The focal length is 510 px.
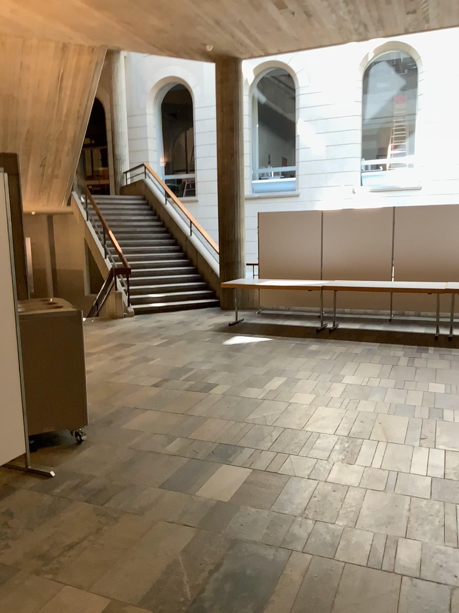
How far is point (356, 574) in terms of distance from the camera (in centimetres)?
229

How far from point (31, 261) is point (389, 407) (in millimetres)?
3617

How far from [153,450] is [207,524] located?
1.06m

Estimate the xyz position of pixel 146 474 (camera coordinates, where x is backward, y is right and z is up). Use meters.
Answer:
(-3.30, -0.54, -1.13)

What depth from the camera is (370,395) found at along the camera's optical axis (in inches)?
184

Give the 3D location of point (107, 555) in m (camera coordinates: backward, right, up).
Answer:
(-2.47, -0.59, -1.24)

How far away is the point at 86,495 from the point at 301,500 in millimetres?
1273

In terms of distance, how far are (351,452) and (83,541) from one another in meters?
1.87

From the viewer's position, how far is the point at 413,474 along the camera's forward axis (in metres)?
3.21

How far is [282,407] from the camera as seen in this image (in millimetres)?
4484

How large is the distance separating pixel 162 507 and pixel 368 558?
114 centimetres

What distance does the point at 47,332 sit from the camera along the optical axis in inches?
143

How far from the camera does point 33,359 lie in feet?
11.5

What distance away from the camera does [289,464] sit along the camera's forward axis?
340cm

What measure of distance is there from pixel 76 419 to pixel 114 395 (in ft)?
3.37

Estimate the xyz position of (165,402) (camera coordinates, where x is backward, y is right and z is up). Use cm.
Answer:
(-469, -58, -94)

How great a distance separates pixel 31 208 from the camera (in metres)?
4.91

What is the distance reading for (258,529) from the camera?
105 inches
